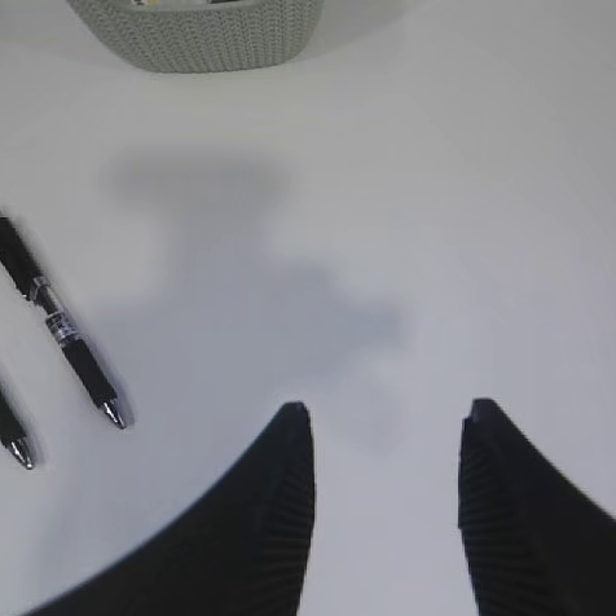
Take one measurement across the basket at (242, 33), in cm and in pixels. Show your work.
True span ≈ 11.9 cm
Opposite edges: (97, 36), (309, 36)
Span in the image = 309 − 97 = 212 px
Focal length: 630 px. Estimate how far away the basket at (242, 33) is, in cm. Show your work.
Distance from the camera = focal length × true span / span in the image = 630 × 11.9 / 212 = 35.4 cm
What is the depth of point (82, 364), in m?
0.341
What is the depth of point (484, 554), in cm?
9.9
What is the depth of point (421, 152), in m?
0.401
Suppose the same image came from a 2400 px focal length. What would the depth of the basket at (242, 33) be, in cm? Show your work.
Distance from the camera = focal length × true span / span in the image = 2400 × 11.9 / 212 = 134.7 cm
